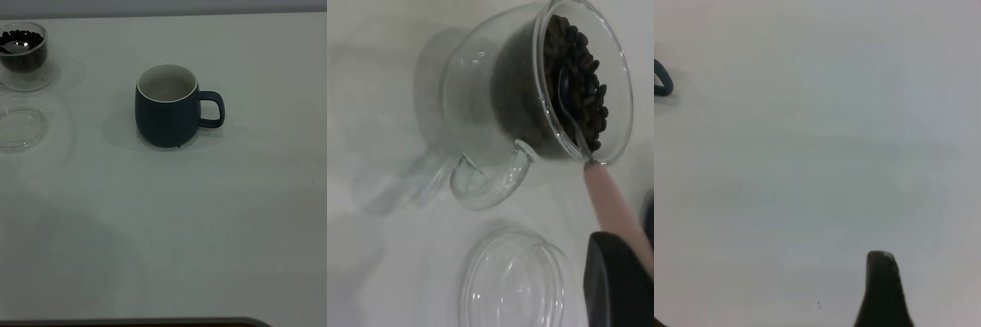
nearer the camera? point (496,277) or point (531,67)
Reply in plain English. In the comparison between point (496,277) and point (531,67), the closer to the camera is point (531,67).
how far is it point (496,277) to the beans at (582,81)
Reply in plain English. The distance separating point (496,277) and the beans at (582,81) is roughly 0.128 m.
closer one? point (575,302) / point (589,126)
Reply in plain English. Between point (575,302) and point (589,126), the one closer to the camera is point (589,126).
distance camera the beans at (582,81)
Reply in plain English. The beans at (582,81) is at a depth of 0.230 m.
